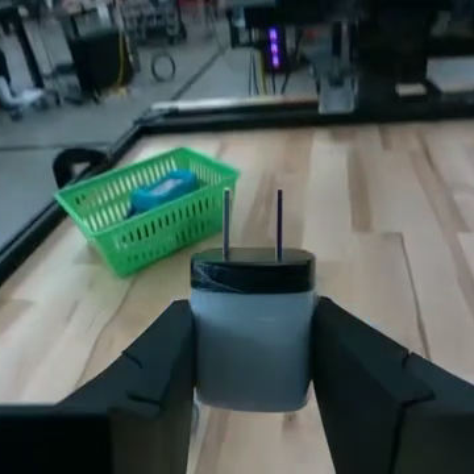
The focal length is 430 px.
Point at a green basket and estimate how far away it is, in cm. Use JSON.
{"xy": [140, 238], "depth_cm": 36.9}
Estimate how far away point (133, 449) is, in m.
0.05
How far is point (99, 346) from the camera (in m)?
0.31
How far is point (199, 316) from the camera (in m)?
0.09
